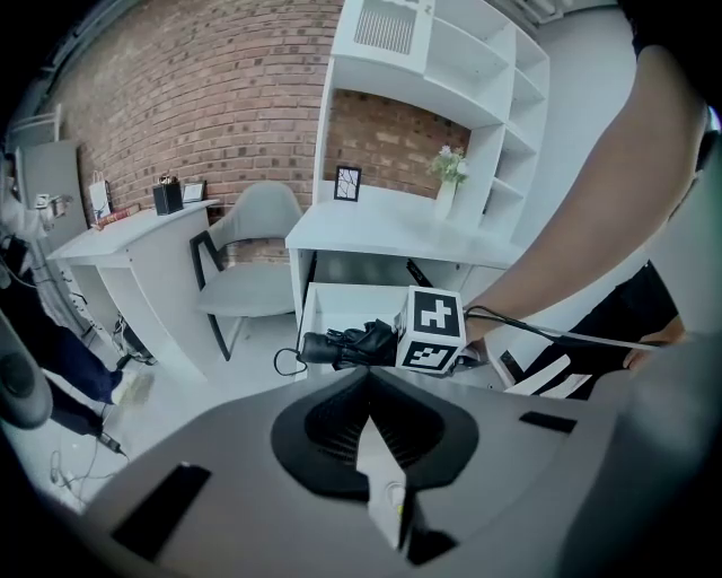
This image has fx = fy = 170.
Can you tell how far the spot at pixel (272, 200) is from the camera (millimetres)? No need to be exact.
698 mm

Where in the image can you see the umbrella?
(339, 343)

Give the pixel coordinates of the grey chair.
(248, 291)

